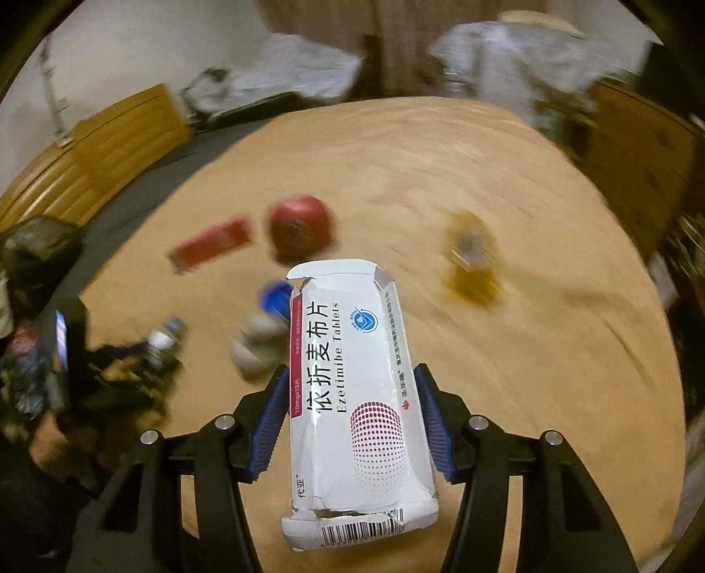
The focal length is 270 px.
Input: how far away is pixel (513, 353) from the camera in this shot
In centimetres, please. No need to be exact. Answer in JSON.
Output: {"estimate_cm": 20}
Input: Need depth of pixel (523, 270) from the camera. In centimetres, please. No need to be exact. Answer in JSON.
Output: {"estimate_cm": 25}
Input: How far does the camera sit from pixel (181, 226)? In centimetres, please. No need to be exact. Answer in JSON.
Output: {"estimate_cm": 47}
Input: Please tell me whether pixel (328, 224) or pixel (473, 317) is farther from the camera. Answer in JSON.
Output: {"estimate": "pixel (328, 224)"}
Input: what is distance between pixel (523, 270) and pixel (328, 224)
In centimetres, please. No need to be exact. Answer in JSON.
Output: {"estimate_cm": 23}
